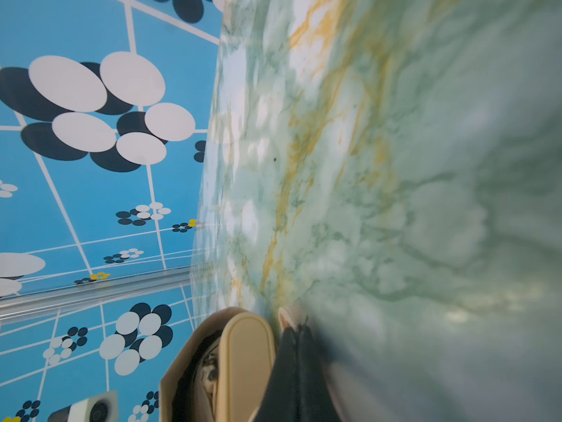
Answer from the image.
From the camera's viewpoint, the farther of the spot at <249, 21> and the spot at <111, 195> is the spot at <111, 195>.
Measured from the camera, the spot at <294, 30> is 3.8 inches away.
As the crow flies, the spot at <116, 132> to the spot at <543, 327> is 14.7 inches.
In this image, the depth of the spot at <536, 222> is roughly 1.5 inches.
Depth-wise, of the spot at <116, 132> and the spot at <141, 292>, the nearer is the spot at <116, 132>.
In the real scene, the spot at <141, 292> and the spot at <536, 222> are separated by 28.1 inches, point to point.
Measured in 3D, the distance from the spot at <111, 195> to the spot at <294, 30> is 15.2 inches.
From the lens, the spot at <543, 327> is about 1.5 inches away.
